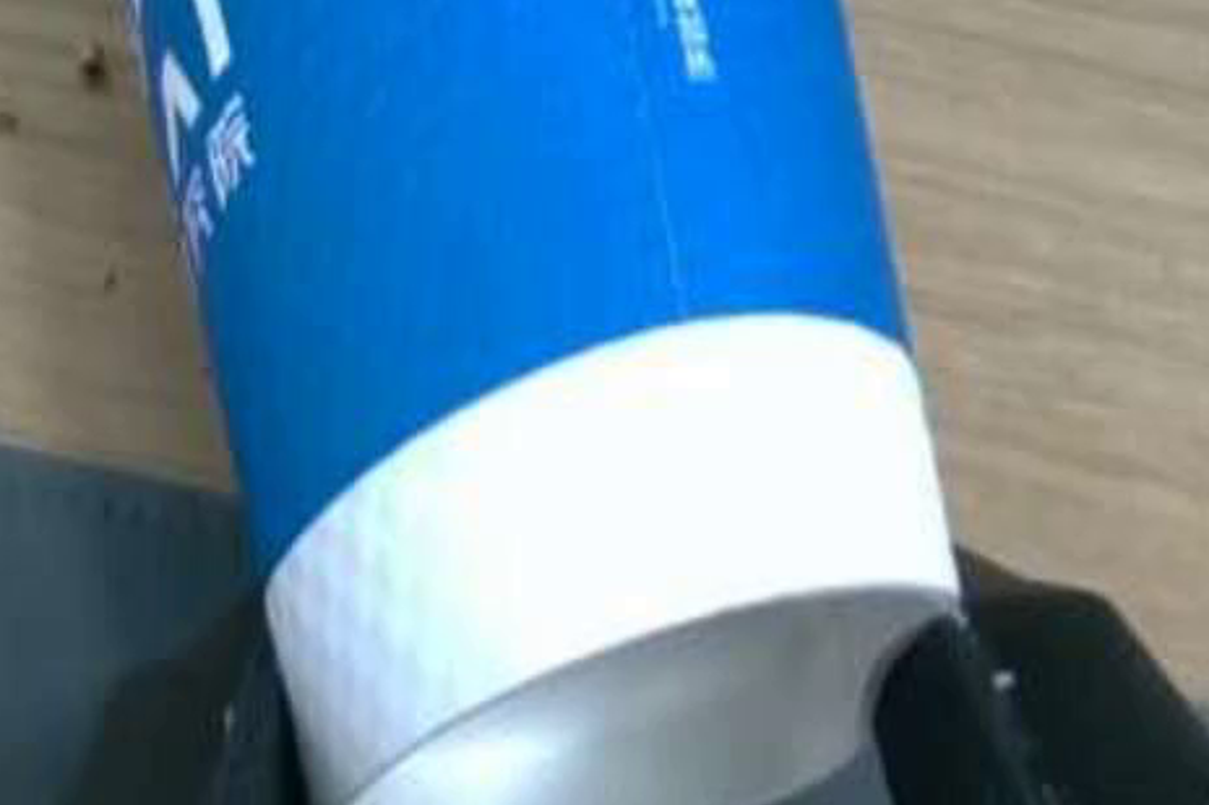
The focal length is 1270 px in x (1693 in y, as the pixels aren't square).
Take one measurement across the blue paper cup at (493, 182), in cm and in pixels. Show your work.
Actual span ~ 5.8 cm
Edges: (185, 244), (859, 109)
Apparent span = sqrt((859 - 185)**2 + (244 - 109)**2) = 687 px
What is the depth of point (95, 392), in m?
0.16
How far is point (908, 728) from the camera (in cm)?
10.9
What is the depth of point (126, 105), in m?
0.18
